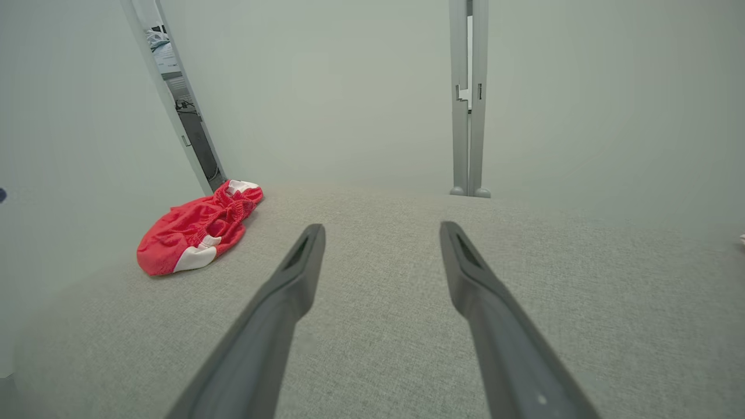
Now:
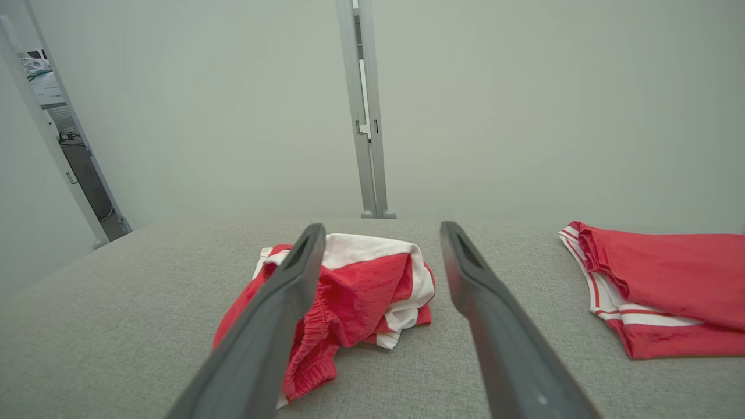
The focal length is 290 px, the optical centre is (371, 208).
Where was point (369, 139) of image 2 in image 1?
[469, 110]
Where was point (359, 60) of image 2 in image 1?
[468, 17]
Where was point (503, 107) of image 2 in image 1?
[651, 69]
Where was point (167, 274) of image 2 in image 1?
[269, 235]
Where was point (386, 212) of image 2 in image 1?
[479, 189]
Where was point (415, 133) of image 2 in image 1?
[527, 100]
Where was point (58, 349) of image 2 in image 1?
[176, 296]
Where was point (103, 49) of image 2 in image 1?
[212, 18]
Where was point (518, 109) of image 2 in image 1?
[672, 71]
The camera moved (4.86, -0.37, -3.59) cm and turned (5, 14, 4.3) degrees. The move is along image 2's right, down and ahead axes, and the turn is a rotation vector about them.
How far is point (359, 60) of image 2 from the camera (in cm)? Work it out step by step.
Same point in image 1: (468, 17)
Lens distortion: small
With the camera's turn undone = (468, 17) rotated by (-5, -14, -4.3) degrees = (379, 55)
Disparity in x = 379 - 359 = 20 px
Pixels from centre = 379 - 371 = 8 px
Depth = (focal length × move right - pixels from centre × move ahead) / disparity = (290 × 4.86 - 8 × (-3.59)) / 20 = (1409.4 - (-28.72)) / 20 = 1438.12 / 20 = 71.9 cm
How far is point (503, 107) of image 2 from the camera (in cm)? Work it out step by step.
Same point in image 1: (651, 69)
Lens distortion: too large to triangulate
Estimated depth ≈ 68.4 cm
